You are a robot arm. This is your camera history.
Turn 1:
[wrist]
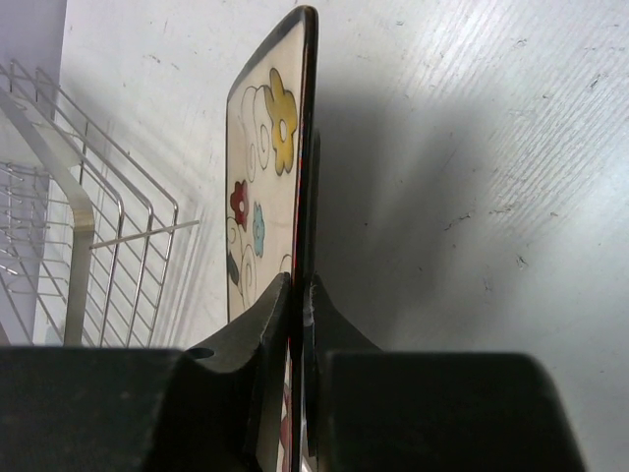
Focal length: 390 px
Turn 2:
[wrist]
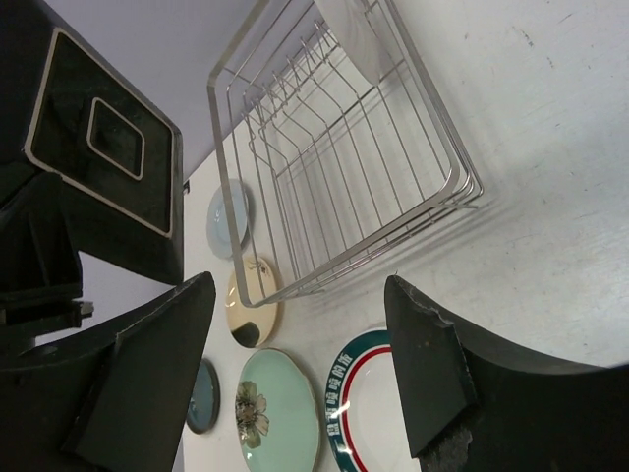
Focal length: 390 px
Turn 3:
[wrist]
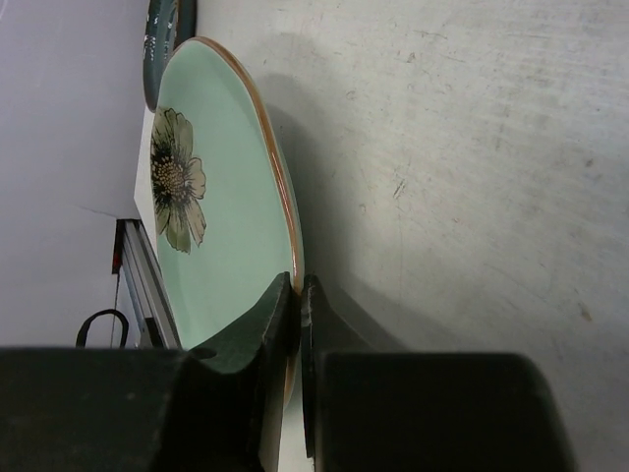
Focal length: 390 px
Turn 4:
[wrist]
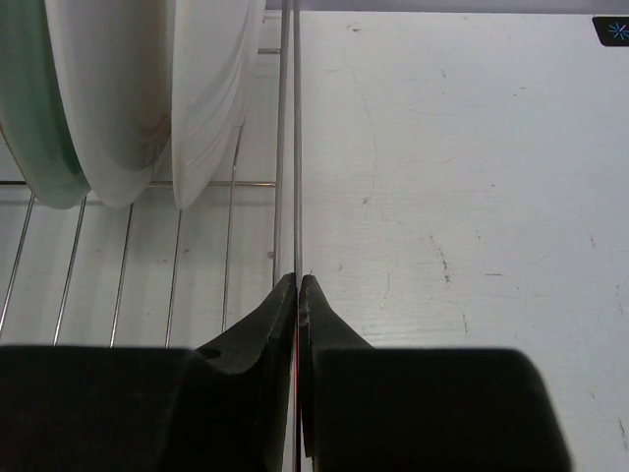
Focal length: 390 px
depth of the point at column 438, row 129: 289 millimeters
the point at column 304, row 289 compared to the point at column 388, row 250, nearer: the point at column 304, row 289
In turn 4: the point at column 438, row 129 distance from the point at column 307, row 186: 111 millimeters
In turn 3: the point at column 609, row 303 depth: 83 millimeters
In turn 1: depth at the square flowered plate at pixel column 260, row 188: 195 millimeters
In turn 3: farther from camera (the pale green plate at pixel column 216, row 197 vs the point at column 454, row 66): the pale green plate at pixel column 216, row 197
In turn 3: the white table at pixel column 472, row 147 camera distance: 111 millimeters
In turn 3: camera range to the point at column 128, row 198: 581 millimeters
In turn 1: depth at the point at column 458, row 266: 207 millimeters
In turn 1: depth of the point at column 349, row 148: 242 millimeters
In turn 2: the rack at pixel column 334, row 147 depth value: 549 millimeters
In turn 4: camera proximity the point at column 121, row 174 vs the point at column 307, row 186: the point at column 121, row 174
